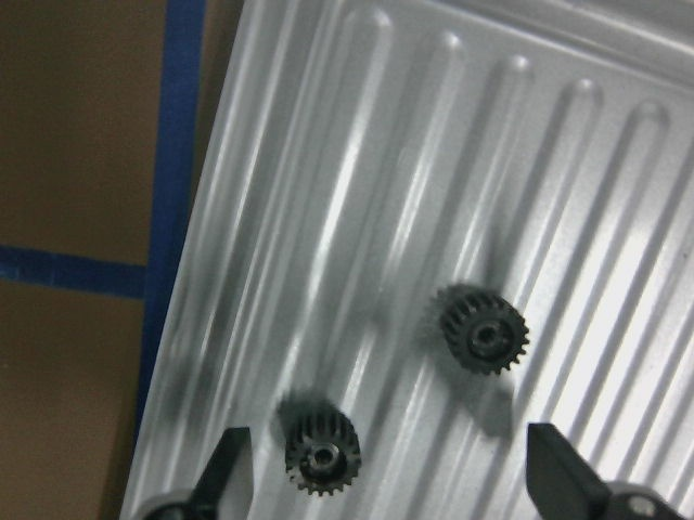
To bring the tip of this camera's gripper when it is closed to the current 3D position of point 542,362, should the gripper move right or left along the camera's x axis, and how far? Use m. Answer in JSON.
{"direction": "right", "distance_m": 0.046}

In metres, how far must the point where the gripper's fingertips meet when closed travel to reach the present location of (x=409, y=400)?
0.020

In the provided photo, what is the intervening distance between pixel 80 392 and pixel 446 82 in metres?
0.136

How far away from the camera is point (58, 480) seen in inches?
6.00

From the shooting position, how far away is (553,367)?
15.0cm

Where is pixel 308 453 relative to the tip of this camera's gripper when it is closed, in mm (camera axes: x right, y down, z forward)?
(-23, -3, -19)

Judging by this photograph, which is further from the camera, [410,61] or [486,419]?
[486,419]

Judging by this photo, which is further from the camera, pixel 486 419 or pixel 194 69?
pixel 486 419

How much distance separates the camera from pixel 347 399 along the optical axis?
0.149 m

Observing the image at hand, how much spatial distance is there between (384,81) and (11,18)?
97 mm

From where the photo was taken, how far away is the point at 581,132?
137mm

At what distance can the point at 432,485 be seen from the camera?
0.156m

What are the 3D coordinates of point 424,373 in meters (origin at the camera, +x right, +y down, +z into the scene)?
(0.022, 0.033, 0.149)

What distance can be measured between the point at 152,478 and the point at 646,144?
17.2 cm

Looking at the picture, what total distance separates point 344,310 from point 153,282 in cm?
5.4

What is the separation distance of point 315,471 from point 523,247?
86 millimetres

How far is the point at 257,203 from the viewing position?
0.137m

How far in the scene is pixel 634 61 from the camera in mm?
134

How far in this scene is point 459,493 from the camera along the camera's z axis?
0.157 metres

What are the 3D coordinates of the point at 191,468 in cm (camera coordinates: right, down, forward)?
(-4.7, 6.3, 15.1)

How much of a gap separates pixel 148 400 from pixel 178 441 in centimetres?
1.5

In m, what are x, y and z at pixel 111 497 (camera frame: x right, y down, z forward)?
(-0.073, 0.073, 0.154)

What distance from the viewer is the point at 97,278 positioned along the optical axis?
0.141 m
